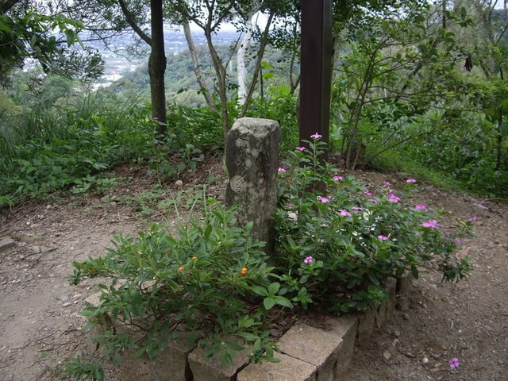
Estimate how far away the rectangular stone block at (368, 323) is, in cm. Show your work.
Edges: (376, 308), (358, 341)
Real size ≈ 20.3 cm
Apparent size = √((376 - 358)² + (341 - 308)²) = 38 px
Focal length ≈ 490 px
Depth = focal length × real size / apparent size = 490 × 20.3 / 38 = 261.8 cm
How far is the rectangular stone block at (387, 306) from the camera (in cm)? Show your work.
Edges: (395, 278), (379, 327)
Real size ≈ 29.7 cm
Apparent size = √((395 - 379)² + (327 - 278)²) = 52 px
Depth = focal length × real size / apparent size = 490 × 29.7 / 52 = 279.9 cm
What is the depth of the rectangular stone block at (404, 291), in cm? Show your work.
Edges: (406, 273), (401, 309)
Real size ≈ 22.3 cm
Apparent size = √((406 - 401)² + (309 - 273)²) = 36 px
Depth = focal length × real size / apparent size = 490 × 22.3 / 36 = 303.5 cm
